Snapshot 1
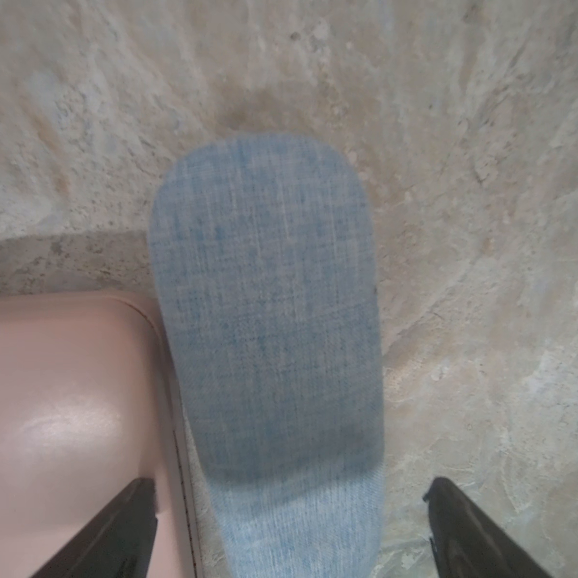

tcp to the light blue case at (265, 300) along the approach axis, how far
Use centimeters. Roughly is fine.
1 centimeter
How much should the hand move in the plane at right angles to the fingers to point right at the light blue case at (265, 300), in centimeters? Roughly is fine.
left 1 centimeter; up 5 centimeters
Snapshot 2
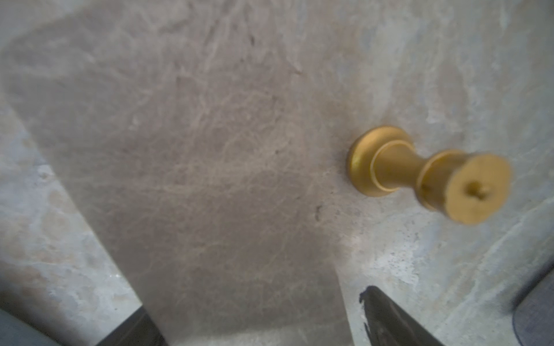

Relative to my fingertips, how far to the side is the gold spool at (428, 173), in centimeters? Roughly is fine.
right 5 centimeters
